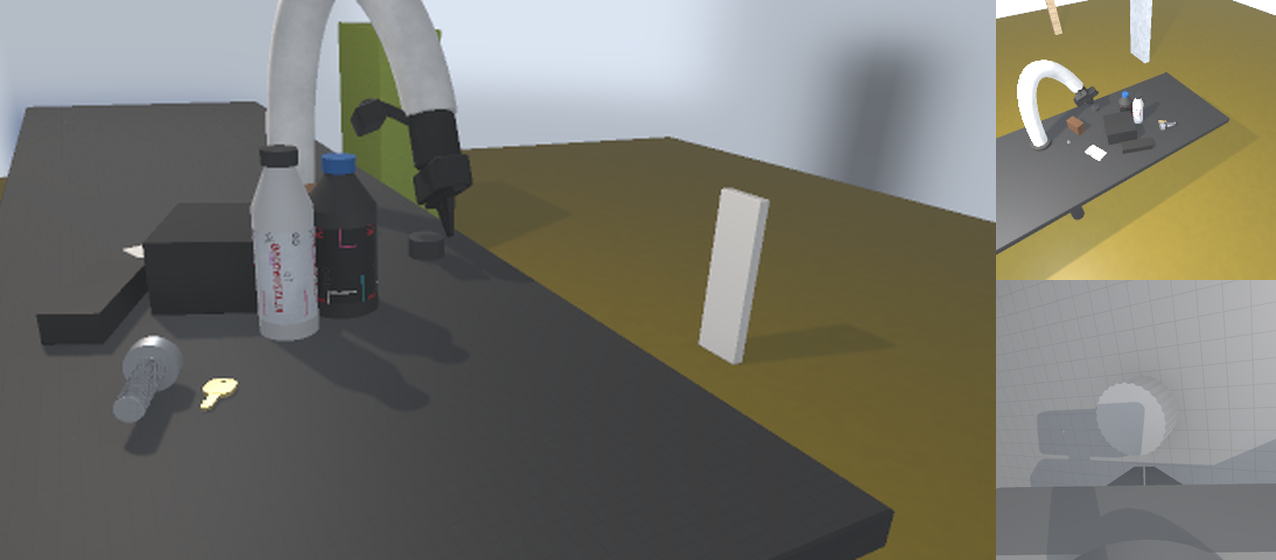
What depth does the camera see the cap at column 1137, row 415 at? 0.131 m
I need the actual distance from the cap at column 1137, row 415 to the spot at pixel column 1002, row 287, not the on-screen one. 0.128 m
please estimate depth for the spot at pixel column 1002, row 287 0.169 m
Is the spot at pixel column 1028, row 402 at a shallower depth than the spot at pixel column 1075, row 339? no
